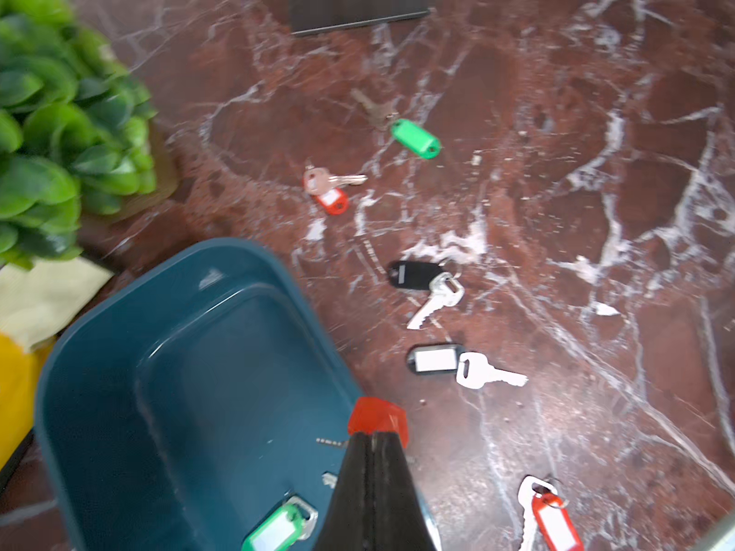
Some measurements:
The distance between the lens and the spot at pixel (583, 49) is 30.2 centimetres.
The range from the camera to the storage box near (202, 382) is 24.3 centimetres.
In the comparison between the spot at pixel (224, 170) and the spot at pixel (153, 516), the closer to the camera is the spot at pixel (153, 516).
Relative to the camera, the spot at pixel (106, 476) sits at a depth of 19.0 centimetres.
The z-distance from the camera to the spot at pixel (316, 245) is 26.8 centimetres.
The photo places the spot at pixel (703, 38) at a depth of 30.0 centimetres.
By my estimate, the spot at pixel (155, 85) is 30.8 centimetres from the camera.
